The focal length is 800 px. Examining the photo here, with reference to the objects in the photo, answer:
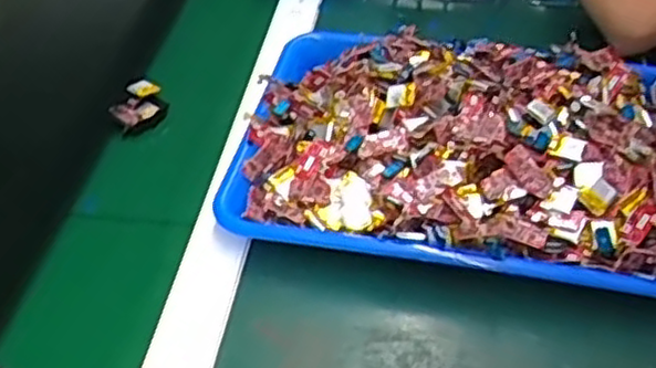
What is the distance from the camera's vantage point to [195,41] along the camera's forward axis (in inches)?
34.17

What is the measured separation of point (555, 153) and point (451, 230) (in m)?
0.082

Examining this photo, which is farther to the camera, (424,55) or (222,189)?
(424,55)

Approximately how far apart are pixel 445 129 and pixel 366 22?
0.266m

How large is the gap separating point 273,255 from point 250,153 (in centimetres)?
8.5

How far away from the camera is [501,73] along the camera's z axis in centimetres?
57.9

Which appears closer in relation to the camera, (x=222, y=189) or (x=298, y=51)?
(x=222, y=189)

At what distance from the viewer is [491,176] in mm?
507

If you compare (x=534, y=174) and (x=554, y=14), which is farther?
(x=554, y=14)

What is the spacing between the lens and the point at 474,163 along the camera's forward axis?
51.6 cm

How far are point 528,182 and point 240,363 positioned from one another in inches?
8.16

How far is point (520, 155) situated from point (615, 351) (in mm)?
130

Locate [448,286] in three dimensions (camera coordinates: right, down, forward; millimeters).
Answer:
(75, 64, 495)

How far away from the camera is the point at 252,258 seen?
1.688ft

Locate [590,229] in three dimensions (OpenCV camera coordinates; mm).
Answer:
(161, 28, 491)

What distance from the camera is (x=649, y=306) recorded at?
1.557 feet

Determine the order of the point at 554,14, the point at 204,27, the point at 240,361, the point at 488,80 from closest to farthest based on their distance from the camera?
1. the point at 240,361
2. the point at 488,80
3. the point at 554,14
4. the point at 204,27

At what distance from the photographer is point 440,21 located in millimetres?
794

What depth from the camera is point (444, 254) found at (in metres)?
0.497

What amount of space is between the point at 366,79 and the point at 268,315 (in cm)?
19.7

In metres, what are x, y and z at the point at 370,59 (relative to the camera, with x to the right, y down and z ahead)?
(0.032, -0.095, 0.607)

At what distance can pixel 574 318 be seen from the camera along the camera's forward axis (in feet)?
1.576

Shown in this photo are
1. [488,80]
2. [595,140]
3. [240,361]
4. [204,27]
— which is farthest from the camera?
[204,27]
